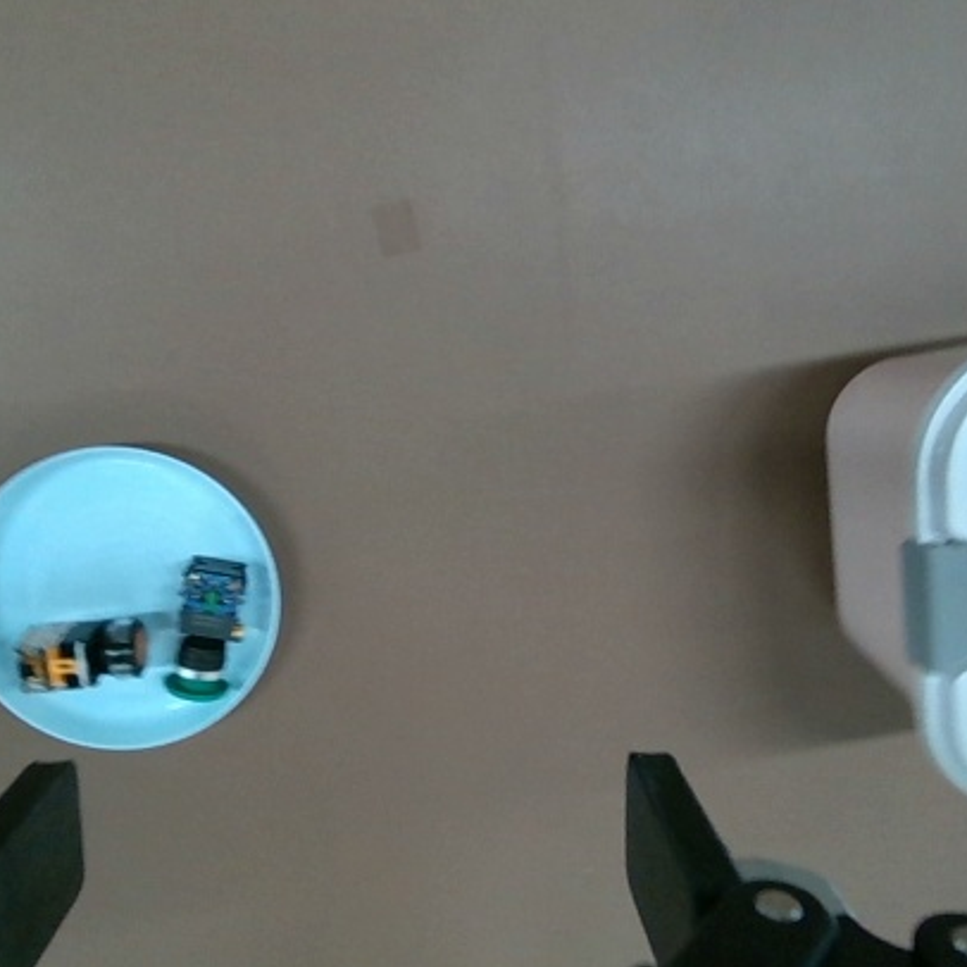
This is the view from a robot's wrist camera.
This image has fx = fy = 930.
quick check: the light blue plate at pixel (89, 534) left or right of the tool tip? left
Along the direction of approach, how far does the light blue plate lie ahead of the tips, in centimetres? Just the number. 37.4
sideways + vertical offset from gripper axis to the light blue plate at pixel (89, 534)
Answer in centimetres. left by 18.3 and down by 3.5
